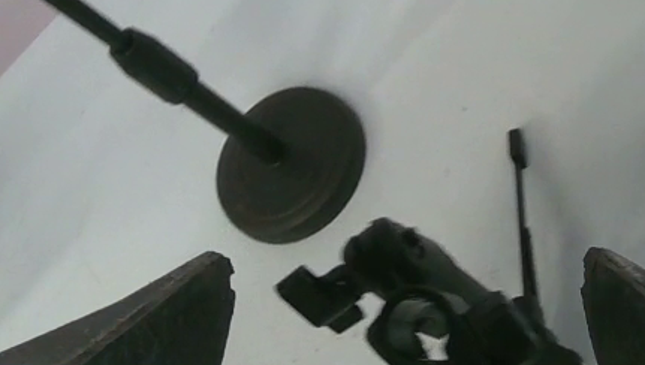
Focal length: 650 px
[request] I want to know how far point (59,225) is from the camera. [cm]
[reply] 54.7 centimetres
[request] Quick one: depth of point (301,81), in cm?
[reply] 46.8 centimetres
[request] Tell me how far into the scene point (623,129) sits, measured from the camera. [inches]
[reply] 13.1 inches
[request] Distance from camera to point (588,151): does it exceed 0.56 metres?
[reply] No
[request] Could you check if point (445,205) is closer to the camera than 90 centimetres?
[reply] Yes
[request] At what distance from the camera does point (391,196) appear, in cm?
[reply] 39.2 centimetres
